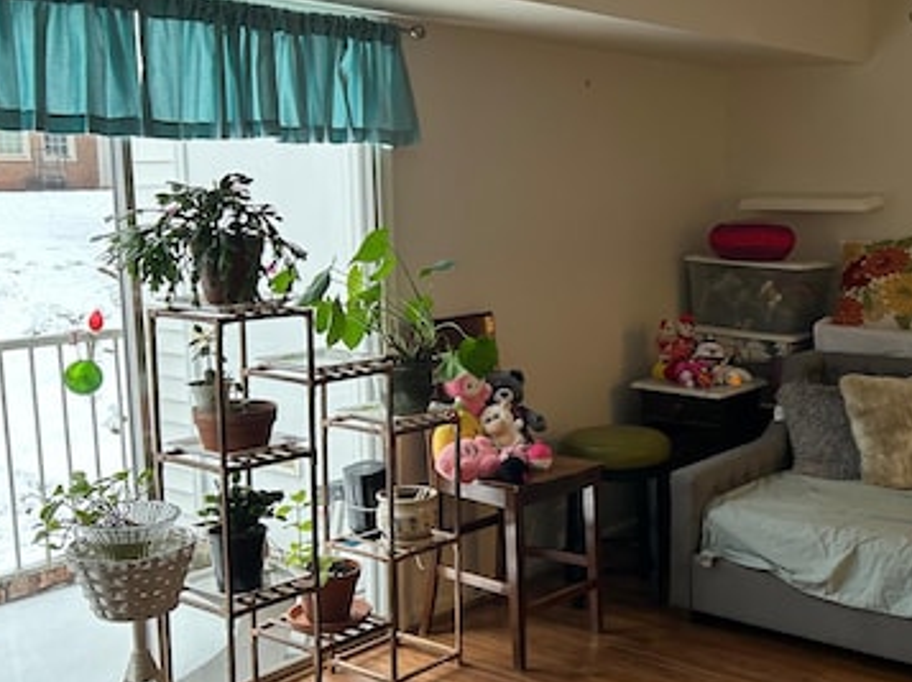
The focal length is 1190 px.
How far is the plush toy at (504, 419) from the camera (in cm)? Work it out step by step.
Opposite edges: (504, 386), (505, 451)
True size ~ 21.7 cm
Apparent size = sqrt((505 - 504)**2 + (451 - 386)**2) = 65 px
Distance from the camera = focal length * true size / apparent size = 1190 * 21.7 / 65 = 397.3 cm
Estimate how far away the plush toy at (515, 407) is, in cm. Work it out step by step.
Opposite edges: (505, 370), (538, 438)
True size ~ 26.2 cm
Apparent size = sqrt((538 - 505)**2 + (438 - 370)**2) = 76 px
Distance from the camera = focal length * true size / apparent size = 1190 * 26.2 / 76 = 410.2 cm
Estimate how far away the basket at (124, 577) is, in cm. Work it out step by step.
Opposite edges: (67, 561), (192, 561)
True size ~ 30.4 cm
Apparent size = 192 - 67 = 125 px
Distance from the camera = focal length * true size / apparent size = 1190 * 30.4 / 125 = 289.4 cm
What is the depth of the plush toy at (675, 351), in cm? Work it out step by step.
Opposite edges: (680, 317), (680, 384)
True size ~ 28.7 cm
Apparent size = 384 - 317 = 67 px
Distance from the camera = focal length * true size / apparent size = 1190 * 28.7 / 67 = 509.7 cm
